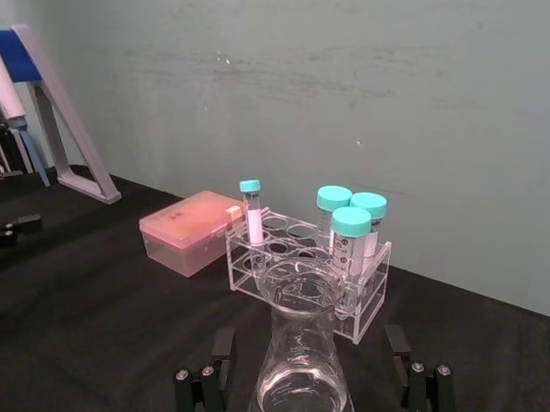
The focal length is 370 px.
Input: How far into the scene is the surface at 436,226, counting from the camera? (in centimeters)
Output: It's roughly 68.7 cm from the lens.
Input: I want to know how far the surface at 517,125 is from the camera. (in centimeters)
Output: The depth is 55.1 cm.
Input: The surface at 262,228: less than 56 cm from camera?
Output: yes
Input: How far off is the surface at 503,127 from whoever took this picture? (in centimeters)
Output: About 56.2 cm.
